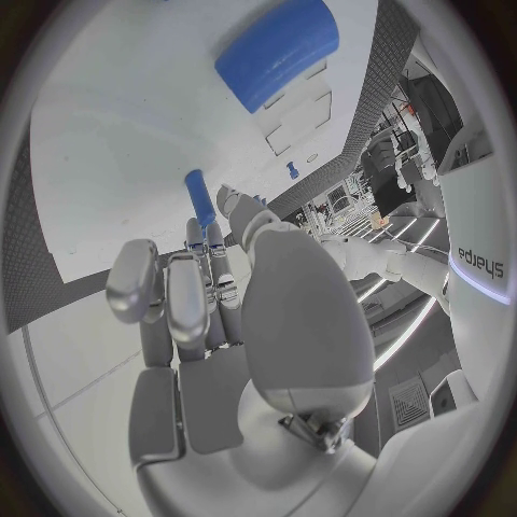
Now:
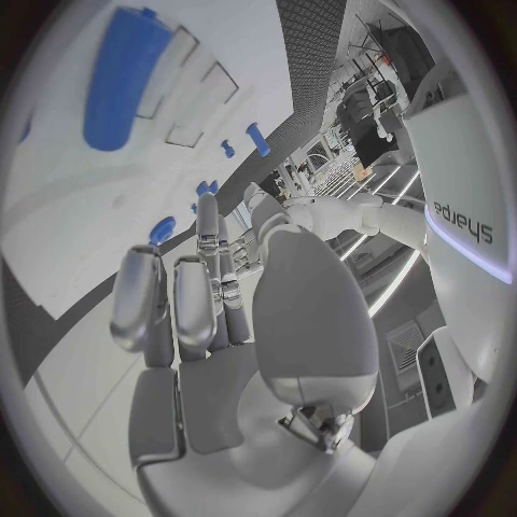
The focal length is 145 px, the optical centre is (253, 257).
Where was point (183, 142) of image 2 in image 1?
[274, 147]
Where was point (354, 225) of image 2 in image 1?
[380, 269]
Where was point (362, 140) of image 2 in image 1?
[381, 189]
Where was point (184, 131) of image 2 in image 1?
[279, 137]
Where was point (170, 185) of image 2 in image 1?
[234, 187]
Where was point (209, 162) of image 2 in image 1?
[271, 177]
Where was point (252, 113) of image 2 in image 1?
[318, 145]
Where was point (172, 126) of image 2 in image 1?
[278, 127]
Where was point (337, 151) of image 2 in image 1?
[357, 197]
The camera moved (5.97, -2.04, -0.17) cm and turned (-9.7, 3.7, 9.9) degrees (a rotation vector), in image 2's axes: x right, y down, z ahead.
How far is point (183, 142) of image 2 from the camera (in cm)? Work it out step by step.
In image 1: (274, 147)
Lens distortion: too large to triangulate
Depth ≈ 10.8 cm
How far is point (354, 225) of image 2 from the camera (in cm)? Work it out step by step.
In image 1: (380, 269)
Lens distortion: too large to triangulate
Depth ≈ 39.7 cm
